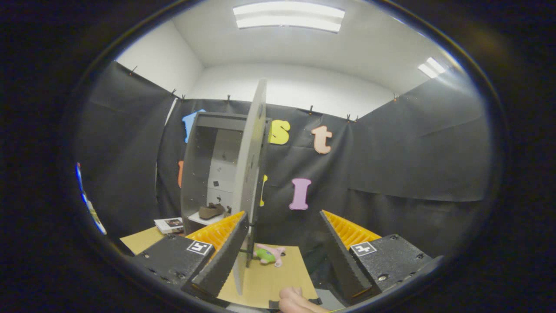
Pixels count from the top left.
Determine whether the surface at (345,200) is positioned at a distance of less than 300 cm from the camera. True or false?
True.
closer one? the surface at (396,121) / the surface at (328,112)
It's the surface at (396,121).
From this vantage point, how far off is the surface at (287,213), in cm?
Depth: 106.4 cm.
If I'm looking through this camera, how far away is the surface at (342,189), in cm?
Somewhere near 107.2 cm.
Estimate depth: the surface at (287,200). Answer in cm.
The depth is 107.4 cm.
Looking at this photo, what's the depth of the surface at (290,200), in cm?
107.5 cm from the camera.
